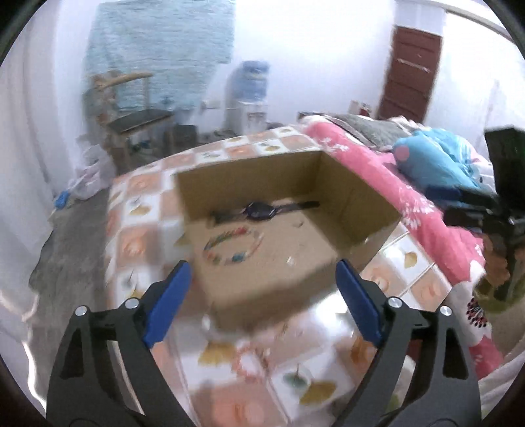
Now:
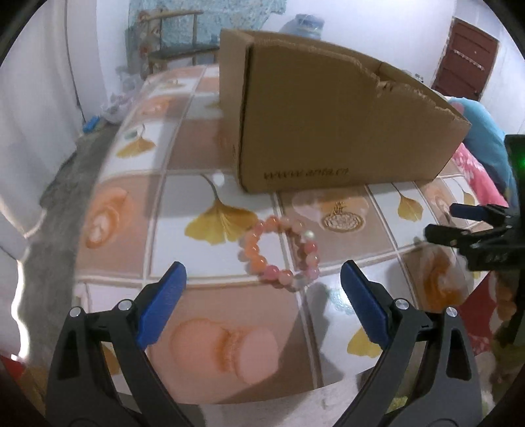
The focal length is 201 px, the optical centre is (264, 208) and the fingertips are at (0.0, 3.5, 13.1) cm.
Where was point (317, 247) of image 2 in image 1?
[273, 358]
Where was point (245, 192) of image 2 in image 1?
[224, 330]
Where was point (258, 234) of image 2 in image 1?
[239, 357]
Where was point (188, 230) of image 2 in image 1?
[199, 362]
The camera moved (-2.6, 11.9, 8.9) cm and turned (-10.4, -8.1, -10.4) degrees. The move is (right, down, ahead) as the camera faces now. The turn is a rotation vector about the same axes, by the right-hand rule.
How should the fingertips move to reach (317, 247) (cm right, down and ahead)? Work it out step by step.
Same point in image 1: (273, 358)
Lens distortion: too large to triangulate
Depth: about 13.3 cm
Right of the camera: about 3.6 cm
Down from the camera: about 2.7 cm
From the fingertips = (right, down, depth) - fingertips = (3.6, 2.7, 13.3) - (0.0, 3.5, 13.1) = (3.6, -0.8, 0.2) cm
Between the fingers? maybe
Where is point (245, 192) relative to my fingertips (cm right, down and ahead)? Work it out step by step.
Same point in image 1: (224, 330)
Lens distortion: too large to triangulate
Depth: about 16.1 cm
Right of the camera = (x - centre x) * depth / focal length = (245 - 264) * 16.1 / 201 = -1.5 cm
Down from the camera = (y - centre y) * depth / focal length = (192 - 208) * 16.1 / 201 = -1.3 cm
From the fingertips = (right, down, depth) - fingertips = (-1.5, -1.3, 16.1) - (0.0, 3.5, 13.1) = (-1.5, -4.8, 3.0) cm
Between the fingers? no
